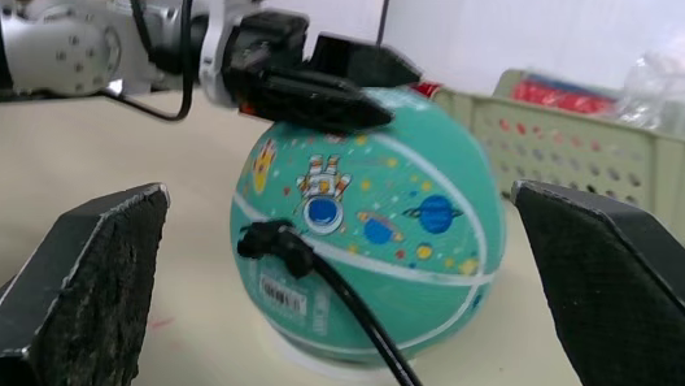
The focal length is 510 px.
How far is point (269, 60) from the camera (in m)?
0.284
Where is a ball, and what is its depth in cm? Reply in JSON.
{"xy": [397, 203], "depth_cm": 25.4}
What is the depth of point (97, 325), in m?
0.069
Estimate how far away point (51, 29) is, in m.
0.289
